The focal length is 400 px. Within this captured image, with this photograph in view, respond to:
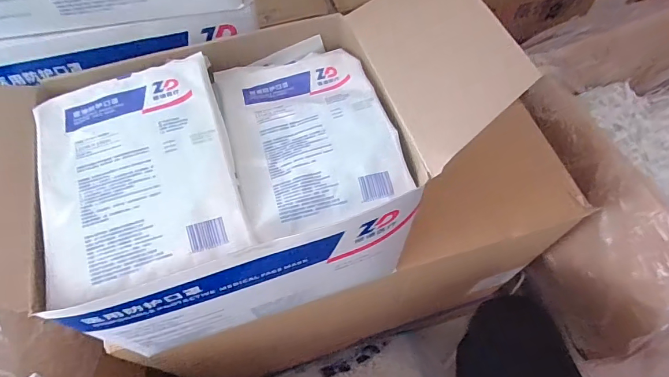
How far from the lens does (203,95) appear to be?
0.311m

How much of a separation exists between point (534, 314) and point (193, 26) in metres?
0.519

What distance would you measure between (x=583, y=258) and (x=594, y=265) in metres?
0.015

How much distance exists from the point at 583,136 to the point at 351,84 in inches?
14.56

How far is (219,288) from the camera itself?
0.283 meters

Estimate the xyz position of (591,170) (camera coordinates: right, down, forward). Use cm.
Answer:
(33.4, -2.4, 52.4)

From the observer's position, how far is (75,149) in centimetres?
29.0

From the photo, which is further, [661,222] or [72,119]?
[661,222]

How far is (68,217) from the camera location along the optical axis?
266mm

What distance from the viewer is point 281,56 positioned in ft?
1.265

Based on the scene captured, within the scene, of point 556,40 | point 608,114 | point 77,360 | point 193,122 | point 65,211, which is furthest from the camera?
point 608,114

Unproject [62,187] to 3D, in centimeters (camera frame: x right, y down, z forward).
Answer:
(-18.4, -0.1, 27.3)

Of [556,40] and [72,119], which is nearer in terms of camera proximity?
[72,119]

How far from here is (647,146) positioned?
673 millimetres

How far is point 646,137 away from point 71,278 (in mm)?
824

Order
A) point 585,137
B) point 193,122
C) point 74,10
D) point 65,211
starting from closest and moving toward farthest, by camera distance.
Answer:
point 65,211 → point 193,122 → point 74,10 → point 585,137

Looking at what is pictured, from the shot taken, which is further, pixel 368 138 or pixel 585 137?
pixel 585 137

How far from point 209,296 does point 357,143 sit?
155 millimetres

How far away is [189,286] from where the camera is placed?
26.7cm

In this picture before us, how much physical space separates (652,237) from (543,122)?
19.7 cm

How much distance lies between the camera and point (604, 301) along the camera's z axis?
562mm

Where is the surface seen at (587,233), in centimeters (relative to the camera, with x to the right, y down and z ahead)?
(34.1, 6.1, 54.6)

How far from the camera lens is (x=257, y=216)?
284 millimetres
